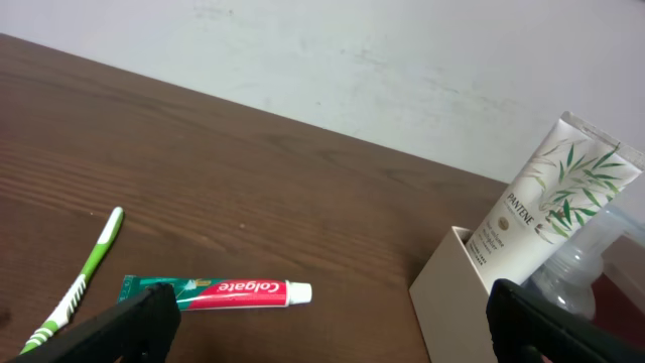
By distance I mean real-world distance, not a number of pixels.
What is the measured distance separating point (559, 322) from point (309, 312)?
0.786ft

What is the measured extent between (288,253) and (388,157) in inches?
13.12

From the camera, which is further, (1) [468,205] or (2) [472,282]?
(1) [468,205]

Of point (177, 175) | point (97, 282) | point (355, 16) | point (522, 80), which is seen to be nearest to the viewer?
point (97, 282)

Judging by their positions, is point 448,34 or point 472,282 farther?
point 448,34

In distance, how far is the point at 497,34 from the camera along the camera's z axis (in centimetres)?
52.7

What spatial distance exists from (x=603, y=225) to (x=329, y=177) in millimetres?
319

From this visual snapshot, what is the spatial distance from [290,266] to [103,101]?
374 millimetres

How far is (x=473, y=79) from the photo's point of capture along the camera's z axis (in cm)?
56.6

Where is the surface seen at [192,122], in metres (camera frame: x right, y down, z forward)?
(-0.198, -0.090, 0.490)

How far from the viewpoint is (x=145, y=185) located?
0.35 meters

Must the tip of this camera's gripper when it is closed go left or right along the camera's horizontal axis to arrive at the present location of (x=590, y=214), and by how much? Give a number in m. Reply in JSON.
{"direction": "right", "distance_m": 0.164}

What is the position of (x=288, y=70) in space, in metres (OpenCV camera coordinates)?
(-0.063, -0.195, 0.565)

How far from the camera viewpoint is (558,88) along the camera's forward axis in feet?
1.88

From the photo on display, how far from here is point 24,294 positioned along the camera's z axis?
22.5 cm

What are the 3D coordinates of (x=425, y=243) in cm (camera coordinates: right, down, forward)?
(12.9, 7.8, 41.8)

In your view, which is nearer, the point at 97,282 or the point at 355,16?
the point at 97,282

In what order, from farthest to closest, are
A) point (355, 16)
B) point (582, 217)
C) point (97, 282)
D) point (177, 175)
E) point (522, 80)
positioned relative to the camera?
point (522, 80), point (355, 16), point (177, 175), point (97, 282), point (582, 217)

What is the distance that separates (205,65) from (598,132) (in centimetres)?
54.9

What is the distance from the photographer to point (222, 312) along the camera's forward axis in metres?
0.26

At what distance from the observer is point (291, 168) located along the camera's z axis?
46.7 centimetres

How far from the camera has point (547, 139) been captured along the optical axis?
23.5cm

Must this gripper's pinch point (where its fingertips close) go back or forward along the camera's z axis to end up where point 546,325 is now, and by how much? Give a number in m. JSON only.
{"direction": "back", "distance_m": 0.025}

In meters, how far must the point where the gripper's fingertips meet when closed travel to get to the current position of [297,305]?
0.20

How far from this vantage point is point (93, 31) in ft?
1.76

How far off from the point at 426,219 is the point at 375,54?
285 millimetres

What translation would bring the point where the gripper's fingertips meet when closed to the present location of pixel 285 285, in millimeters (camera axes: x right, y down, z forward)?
(-31, 51, 174)
